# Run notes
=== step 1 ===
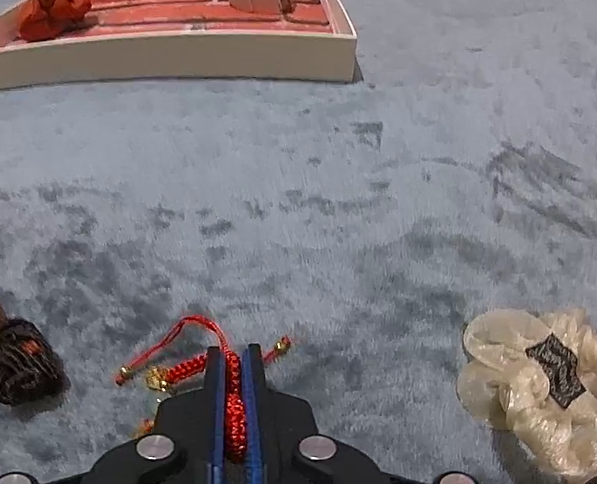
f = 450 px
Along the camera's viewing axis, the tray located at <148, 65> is 0.278 m out.
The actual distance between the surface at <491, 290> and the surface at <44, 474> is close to 0.171 m.
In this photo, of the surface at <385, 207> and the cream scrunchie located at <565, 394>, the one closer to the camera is the cream scrunchie located at <565, 394>.
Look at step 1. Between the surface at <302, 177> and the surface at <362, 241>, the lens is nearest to the surface at <362, 241>.
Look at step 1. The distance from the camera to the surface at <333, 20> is 0.364 m.
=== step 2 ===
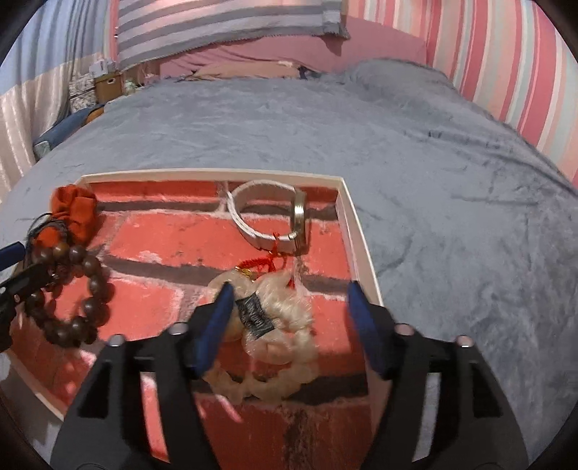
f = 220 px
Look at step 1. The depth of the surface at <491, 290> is 0.170 m.
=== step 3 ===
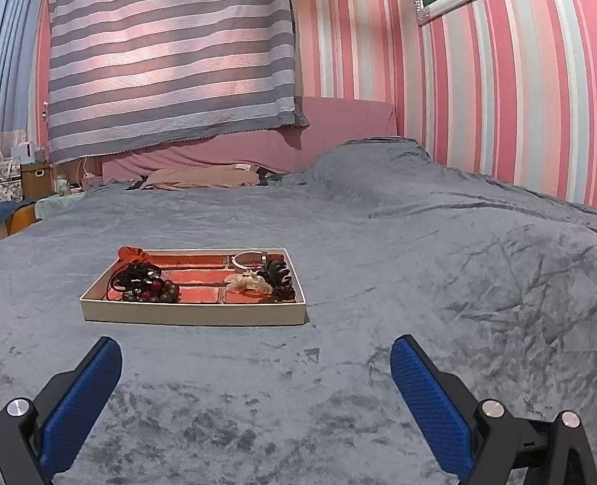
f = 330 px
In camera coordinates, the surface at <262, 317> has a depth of 0.435 m.
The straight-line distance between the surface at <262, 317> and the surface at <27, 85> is 2.686 m.
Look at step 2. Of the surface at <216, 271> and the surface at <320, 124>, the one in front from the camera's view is the surface at <216, 271>.
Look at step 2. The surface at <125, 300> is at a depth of 0.131 m.
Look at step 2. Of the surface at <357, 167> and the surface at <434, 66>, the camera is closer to the surface at <357, 167>.
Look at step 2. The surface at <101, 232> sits 0.173 m from the camera.
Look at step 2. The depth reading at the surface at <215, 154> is 0.297 m.
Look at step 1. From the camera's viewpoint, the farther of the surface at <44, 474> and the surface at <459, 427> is the surface at <459, 427>.
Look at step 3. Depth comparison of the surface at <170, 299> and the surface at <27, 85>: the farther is the surface at <27, 85>.
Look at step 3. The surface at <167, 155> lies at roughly 1.901 m from the camera.
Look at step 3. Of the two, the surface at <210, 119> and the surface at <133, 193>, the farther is the surface at <210, 119>.
